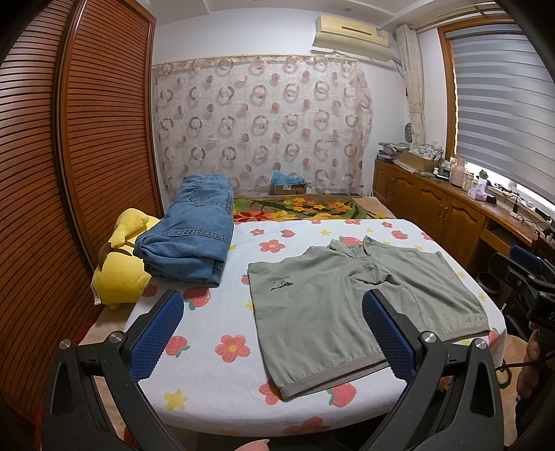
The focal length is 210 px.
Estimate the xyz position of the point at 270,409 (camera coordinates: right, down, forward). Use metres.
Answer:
(-0.002, 0.173, 0.160)

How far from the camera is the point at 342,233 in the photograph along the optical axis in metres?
0.482

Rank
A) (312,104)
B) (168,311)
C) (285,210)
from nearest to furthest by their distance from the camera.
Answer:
(168,311), (285,210), (312,104)

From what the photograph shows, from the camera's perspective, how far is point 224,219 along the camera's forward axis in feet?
1.256

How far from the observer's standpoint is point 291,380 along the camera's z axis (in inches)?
7.39

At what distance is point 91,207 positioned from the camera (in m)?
0.575

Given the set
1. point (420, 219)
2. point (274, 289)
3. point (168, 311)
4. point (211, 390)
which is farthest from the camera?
point (420, 219)

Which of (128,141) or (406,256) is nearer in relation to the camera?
(406,256)

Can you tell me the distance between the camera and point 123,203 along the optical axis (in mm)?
807

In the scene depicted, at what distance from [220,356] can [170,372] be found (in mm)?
64

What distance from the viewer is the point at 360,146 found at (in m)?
1.944

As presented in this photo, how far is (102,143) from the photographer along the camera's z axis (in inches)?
23.77

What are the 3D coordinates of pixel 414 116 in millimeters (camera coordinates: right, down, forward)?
(1417, -1165, 1552)

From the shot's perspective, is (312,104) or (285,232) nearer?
(285,232)

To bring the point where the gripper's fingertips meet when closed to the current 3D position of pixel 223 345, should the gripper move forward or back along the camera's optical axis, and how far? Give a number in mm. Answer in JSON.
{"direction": "forward", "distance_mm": 104}

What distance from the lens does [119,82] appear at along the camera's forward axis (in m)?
0.598

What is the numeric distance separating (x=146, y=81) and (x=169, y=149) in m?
1.103

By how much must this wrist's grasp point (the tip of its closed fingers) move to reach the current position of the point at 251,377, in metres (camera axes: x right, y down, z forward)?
(-0.021, 0.121, 0.066)

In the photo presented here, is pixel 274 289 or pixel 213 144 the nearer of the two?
pixel 274 289

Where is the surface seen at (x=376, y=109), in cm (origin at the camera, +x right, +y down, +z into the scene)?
(108.6, -128.7, 177.5)

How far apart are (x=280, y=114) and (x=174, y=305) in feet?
6.798

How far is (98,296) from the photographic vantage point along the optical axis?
43.8 cm

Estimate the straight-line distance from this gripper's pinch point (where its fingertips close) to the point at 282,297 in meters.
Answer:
0.187

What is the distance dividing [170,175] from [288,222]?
191.9 centimetres

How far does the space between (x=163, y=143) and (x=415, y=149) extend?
2478 millimetres

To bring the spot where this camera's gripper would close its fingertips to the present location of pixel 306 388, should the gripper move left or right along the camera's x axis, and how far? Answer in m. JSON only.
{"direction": "right", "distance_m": 0.036}

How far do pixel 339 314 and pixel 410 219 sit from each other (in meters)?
1.726
